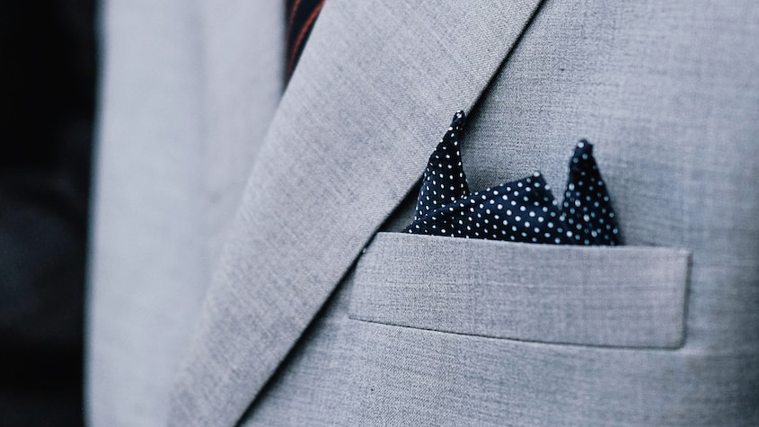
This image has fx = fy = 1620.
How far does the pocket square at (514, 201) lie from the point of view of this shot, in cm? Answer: 45.5
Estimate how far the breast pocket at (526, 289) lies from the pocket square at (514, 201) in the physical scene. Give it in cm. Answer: 2.5
